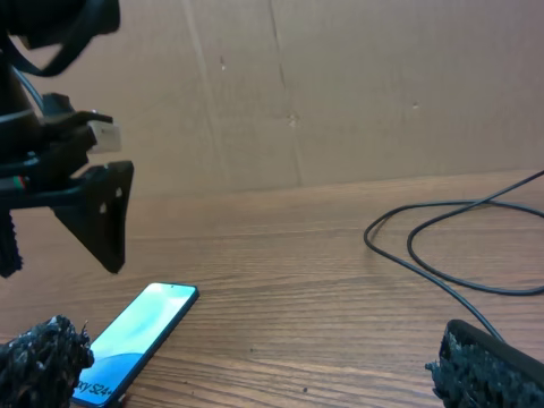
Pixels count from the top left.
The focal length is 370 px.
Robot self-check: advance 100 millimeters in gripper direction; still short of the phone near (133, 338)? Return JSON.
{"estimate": true}

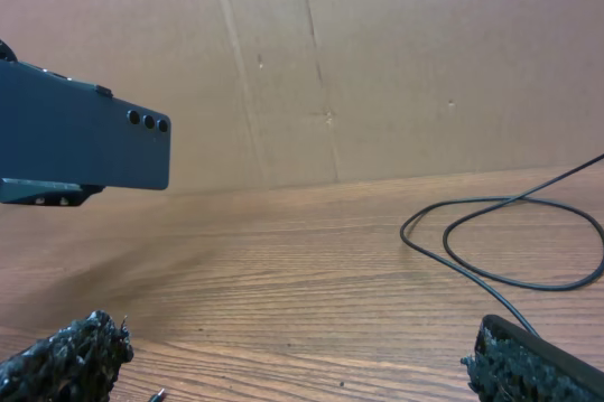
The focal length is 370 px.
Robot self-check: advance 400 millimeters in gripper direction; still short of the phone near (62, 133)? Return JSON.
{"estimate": false}

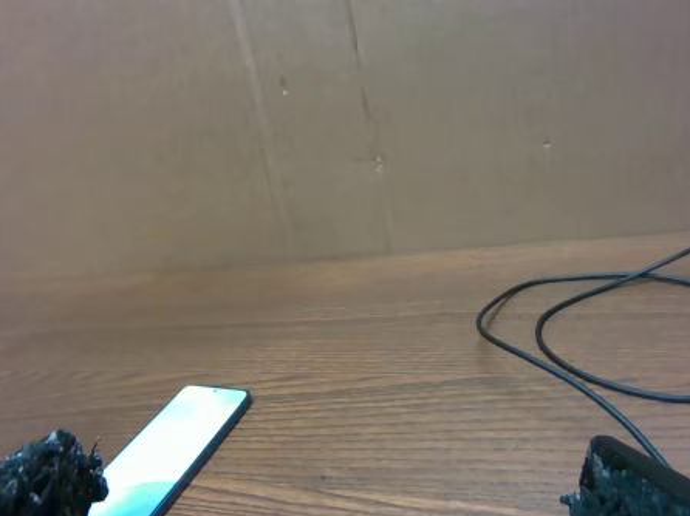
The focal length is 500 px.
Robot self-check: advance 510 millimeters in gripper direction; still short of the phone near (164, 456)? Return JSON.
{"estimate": false}

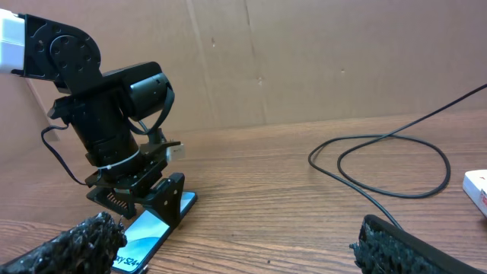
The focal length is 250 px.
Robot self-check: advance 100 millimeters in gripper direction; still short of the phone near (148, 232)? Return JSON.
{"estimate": true}

